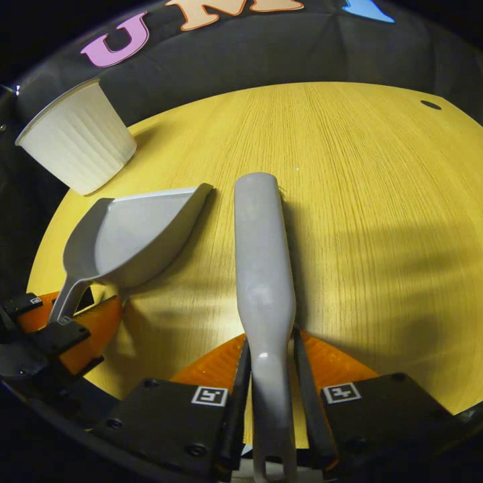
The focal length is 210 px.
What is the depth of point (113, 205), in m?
0.274
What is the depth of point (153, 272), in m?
0.192
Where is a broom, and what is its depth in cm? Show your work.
Pixel: (261, 268)
Endpoints: (244, 330), (293, 326)
Size in pixels = sqrt((293 - 244)^2 + (330 - 326)^2) = 49 px
True size: about 2.7 cm
Depth = focal length * true size / size in pixels = 210 * 2.7 / 49 = 11.6 cm
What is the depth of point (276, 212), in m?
0.146
